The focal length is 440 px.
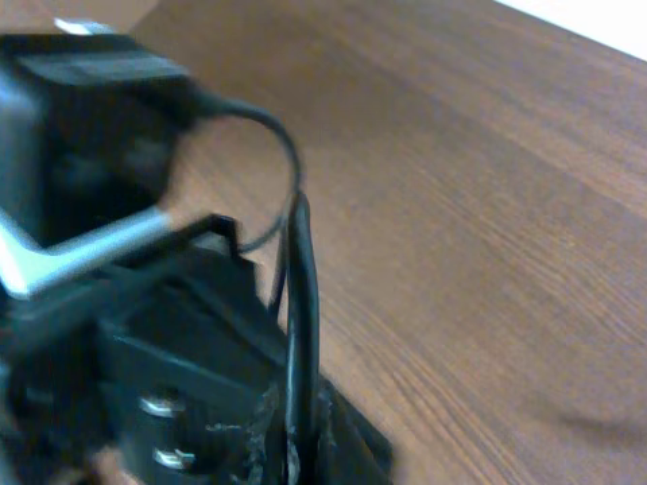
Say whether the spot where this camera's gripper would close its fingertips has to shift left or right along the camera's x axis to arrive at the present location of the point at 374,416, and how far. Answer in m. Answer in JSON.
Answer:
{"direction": "right", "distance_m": 0.051}

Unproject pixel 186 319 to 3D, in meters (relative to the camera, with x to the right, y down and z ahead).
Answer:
(-0.037, 0.021, 0.117)

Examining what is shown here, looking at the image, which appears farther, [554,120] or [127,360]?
[554,120]

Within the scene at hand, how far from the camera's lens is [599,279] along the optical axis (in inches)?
15.72

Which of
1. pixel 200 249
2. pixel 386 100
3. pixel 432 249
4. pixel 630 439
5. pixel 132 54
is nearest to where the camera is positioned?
pixel 132 54

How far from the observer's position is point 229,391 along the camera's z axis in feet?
0.342

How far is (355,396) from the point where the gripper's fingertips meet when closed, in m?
0.349

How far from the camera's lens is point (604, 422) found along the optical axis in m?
0.358

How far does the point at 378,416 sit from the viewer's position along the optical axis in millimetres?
410

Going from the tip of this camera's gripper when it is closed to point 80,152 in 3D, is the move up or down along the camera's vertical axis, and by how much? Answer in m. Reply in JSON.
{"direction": "up", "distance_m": 0.055}

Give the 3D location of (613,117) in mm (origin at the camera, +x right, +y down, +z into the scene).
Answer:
(294, -126, 453)

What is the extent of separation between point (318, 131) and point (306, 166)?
2.07 inches

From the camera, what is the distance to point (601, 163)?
438 mm

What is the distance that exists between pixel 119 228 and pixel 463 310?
362 mm

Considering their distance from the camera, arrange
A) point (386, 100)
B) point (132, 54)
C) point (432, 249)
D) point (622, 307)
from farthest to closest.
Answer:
point (386, 100) > point (432, 249) > point (622, 307) > point (132, 54)

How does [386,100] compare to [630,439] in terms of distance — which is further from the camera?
[386,100]

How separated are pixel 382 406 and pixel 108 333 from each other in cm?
34.8

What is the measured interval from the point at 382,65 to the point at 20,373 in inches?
22.22

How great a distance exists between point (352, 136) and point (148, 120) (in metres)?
0.455

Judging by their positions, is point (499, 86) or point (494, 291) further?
point (499, 86)

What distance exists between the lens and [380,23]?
1.988 feet

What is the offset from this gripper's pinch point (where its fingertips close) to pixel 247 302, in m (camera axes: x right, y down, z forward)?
(-0.018, -0.017, 0.036)

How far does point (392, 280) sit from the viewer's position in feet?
1.502

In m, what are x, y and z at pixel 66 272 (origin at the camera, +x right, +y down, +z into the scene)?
(-0.073, 0.009, 0.120)

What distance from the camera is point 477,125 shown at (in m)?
0.497

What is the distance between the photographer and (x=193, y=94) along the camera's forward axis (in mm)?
119

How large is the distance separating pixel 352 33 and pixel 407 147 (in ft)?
0.716
